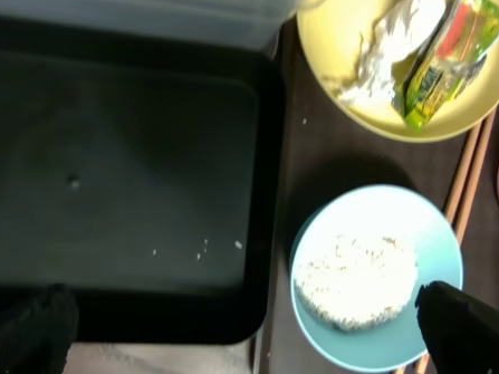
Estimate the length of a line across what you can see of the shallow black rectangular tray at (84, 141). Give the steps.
True size ≈ 18.9 cm
Opposite edges: (81, 340), (85, 30)
Apparent size = sqrt((85 - 81)^2 + (340 - 30)^2) = 310 px
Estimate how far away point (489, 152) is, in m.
0.30
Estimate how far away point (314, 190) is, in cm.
27.4
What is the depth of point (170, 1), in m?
0.18
